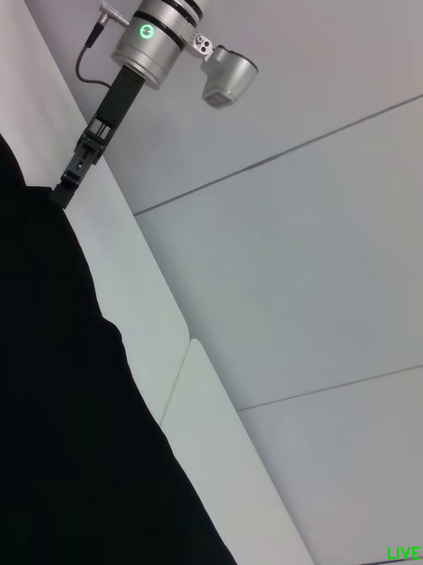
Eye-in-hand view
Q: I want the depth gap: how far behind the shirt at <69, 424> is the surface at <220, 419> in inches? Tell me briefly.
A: About 14.1 inches further away.
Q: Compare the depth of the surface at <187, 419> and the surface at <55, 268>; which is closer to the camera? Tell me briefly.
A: Should be the surface at <55, 268>.
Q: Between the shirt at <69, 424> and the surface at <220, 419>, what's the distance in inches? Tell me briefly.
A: Roughly 15.6 inches.
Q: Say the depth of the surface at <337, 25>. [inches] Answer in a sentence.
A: I'd say 26.7 inches.
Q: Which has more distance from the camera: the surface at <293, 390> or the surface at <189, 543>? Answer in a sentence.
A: The surface at <293, 390> is farther.
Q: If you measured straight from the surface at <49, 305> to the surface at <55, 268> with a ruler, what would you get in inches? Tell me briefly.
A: ~1.9 inches
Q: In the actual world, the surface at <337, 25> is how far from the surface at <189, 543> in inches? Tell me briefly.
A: Roughly 25.9 inches in a straight line.
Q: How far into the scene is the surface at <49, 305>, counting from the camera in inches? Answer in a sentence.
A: It's 20.8 inches away.
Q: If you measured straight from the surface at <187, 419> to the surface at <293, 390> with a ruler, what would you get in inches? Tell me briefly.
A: Close to 9.6 inches.
